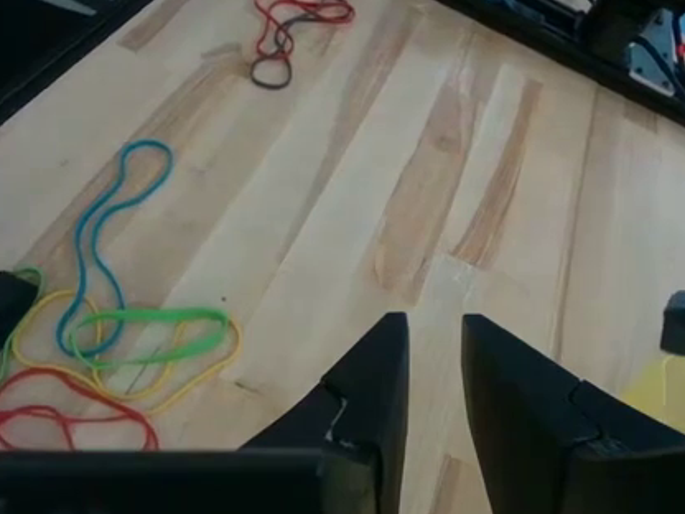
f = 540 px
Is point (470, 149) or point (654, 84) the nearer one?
Point (470, 149).
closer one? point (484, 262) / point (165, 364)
Point (165, 364).
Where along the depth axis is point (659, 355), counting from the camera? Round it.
~36 cm.
